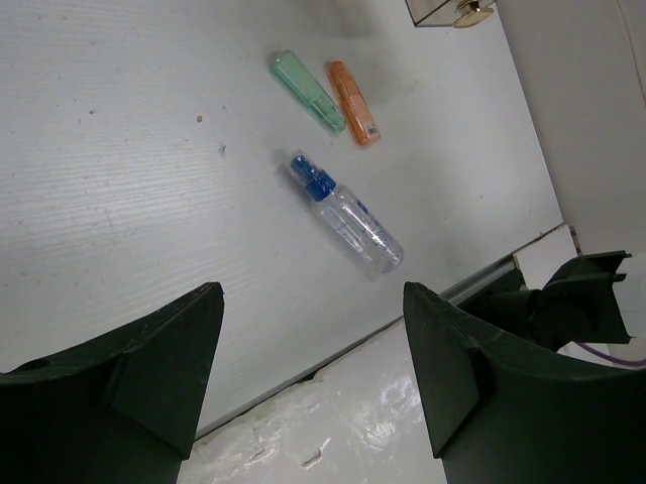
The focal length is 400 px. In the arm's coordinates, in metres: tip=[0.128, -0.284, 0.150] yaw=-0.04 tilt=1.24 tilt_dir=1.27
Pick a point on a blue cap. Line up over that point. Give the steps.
Blue cap: pixel (317, 182)
Where the gripper would land: (187, 318)
Offset right in the picture ≈ 0.087 m
Offset up in the picture ≈ 0.112 m
Picture right, in the arm's axes = (cos(yaw), sin(yaw)) = (cos(-0.04), sin(-0.04)) = (0.999, -0.040)
Picture up, in the arm's axes = (-sin(yaw), cos(yaw)) = (0.040, 0.999)
Move = offset right * picture right + offset up * picture up = 0.087 * (0.999, -0.040) + 0.112 * (0.040, 0.999) = (0.091, 0.108) m
New position = tip + move = (0.128, -0.284) + (0.091, 0.108) = (0.219, -0.176) m
Distance to move = sqrt(0.091^2 + 0.108^2) = 0.141 m
Lined up before the move (within 0.02 m)? 0.141 >= 0.02, so no
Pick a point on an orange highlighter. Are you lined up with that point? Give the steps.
Orange highlighter: pixel (361, 123)
Where the gripper would land: (187, 318)
Offset right in the picture ≈ 0.143 m
Offset up in the picture ≈ 0.190 m
Picture right, in the arm's axes = (cos(yaw), sin(yaw)) = (cos(-0.04), sin(-0.04)) = (0.999, -0.040)
Picture up, in the arm's axes = (-sin(yaw), cos(yaw)) = (0.040, 0.999)
Move = offset right * picture right + offset up * picture up = 0.143 * (0.999, -0.040) + 0.190 * (0.040, 0.999) = (0.150, 0.184) m
New position = tip + move = (0.128, -0.284) + (0.150, 0.184) = (0.278, -0.100) m
Distance to move = sqrt(0.150^2 + 0.184^2) = 0.237 m
Lined up (within 0.02 m)? 0.237 >= 0.02, so no
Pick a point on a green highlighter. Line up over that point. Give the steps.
Green highlighter: pixel (288, 70)
Where the gripper would land: (187, 318)
Offset right in the picture ≈ 0.061 m
Offset up in the picture ≈ 0.212 m
Picture right, in the arm's axes = (cos(yaw), sin(yaw)) = (cos(-0.04), sin(-0.04)) = (0.999, -0.040)
Picture up, in the arm's axes = (-sin(yaw), cos(yaw)) = (0.040, 0.999)
Move = offset right * picture right + offset up * picture up = 0.061 * (0.999, -0.040) + 0.212 * (0.040, 0.999) = (0.069, 0.209) m
New position = tip + move = (0.128, -0.284) + (0.069, 0.209) = (0.197, -0.075) m
Distance to move = sqrt(0.069^2 + 0.209^2) = 0.220 m
Lined up before the move (within 0.02 m)? 0.220 >= 0.02, so no
